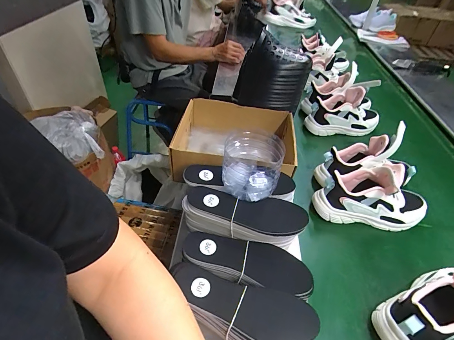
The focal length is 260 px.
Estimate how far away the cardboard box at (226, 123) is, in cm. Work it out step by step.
Edge pixels: (168, 147), (296, 141)
Real span across the view ≈ 30.6 cm
Span in pixels = √((296 - 168)² + (147 - 141)²) = 128 px
Distance = focal length · real span / span in pixels = 260 · 30.6 / 128 = 62.2 cm
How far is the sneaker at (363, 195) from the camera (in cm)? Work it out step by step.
Edge pixels: (313, 192), (427, 209)
Real span across the view ≈ 25.3 cm
Span in pixels = √((427 - 313)² + (209 - 192)²) = 115 px
Distance = focal length · real span / span in pixels = 260 · 25.3 / 115 = 57.2 cm
